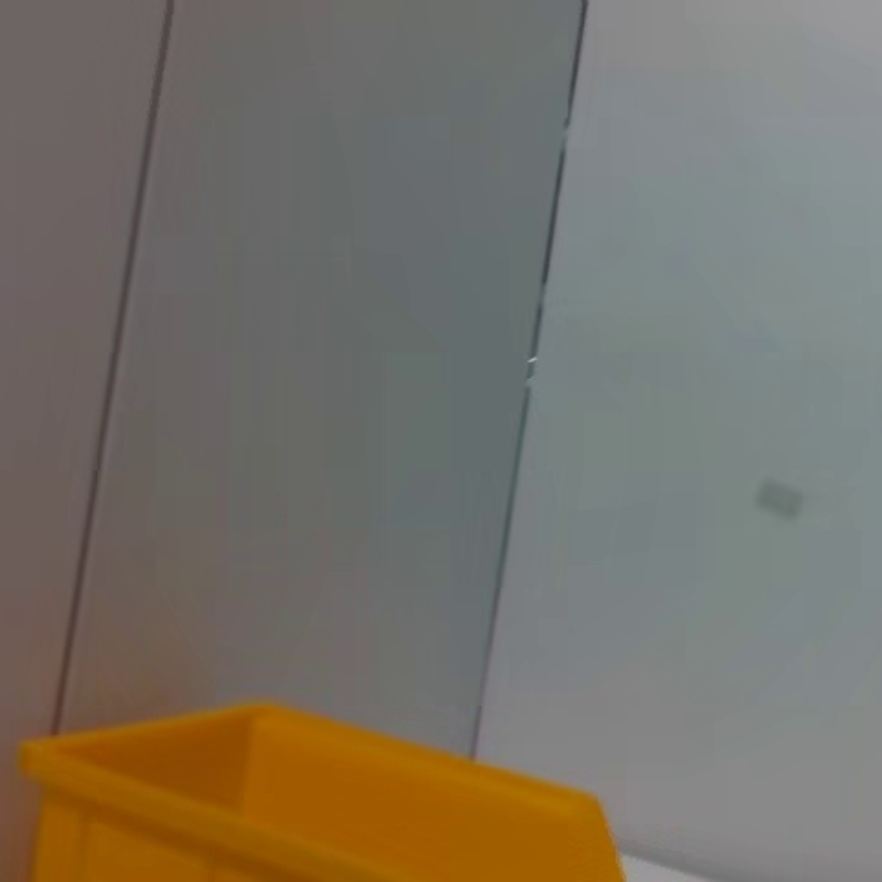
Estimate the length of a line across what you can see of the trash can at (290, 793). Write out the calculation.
Real span ≈ 21.2 cm
Endpoints: (41, 793), (587, 793)
Span in the image = 587 - 41 = 546 px
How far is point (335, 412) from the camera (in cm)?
61.2
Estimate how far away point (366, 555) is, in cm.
65.5
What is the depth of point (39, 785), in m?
0.46
